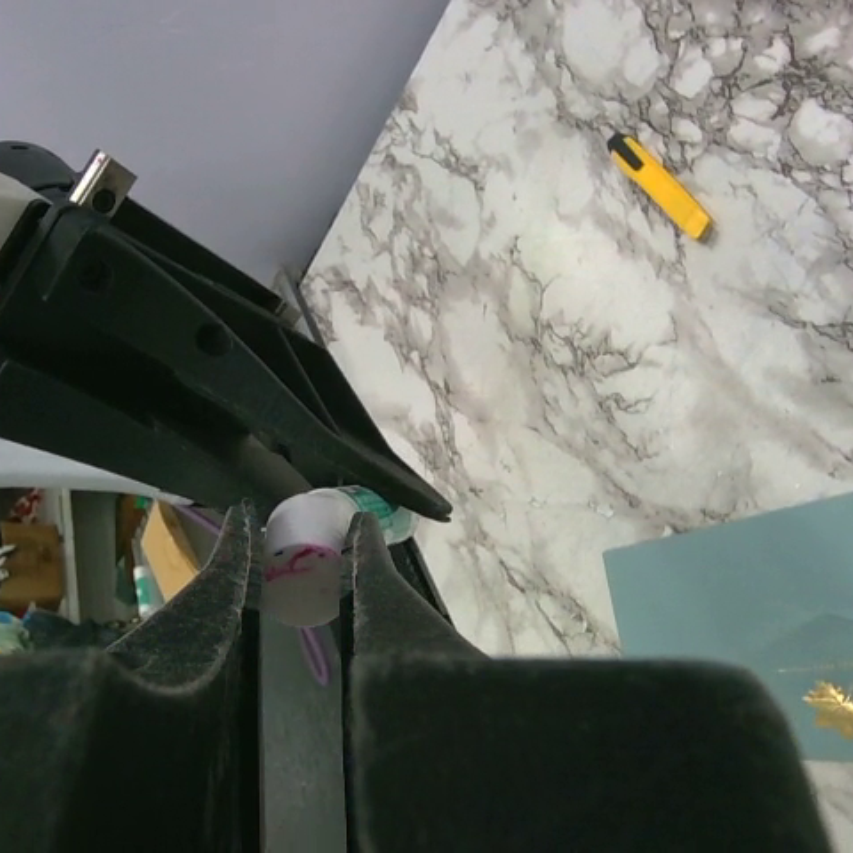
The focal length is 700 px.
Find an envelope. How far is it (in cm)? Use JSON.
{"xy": [795, 594], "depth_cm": 32.1}
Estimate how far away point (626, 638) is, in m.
0.39
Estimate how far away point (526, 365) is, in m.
0.48
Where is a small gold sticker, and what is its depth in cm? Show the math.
Pixel: (843, 709)
Edges: (845, 736), (847, 690)
Apparent span = √((847 - 845)² + (736 - 690)²) = 46 px
Real span ≈ 2.0 cm
Distance from the camera = focal length · real span / apparent span = 700 · 2.0 / 46 = 30.4 cm
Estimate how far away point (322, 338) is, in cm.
73.1
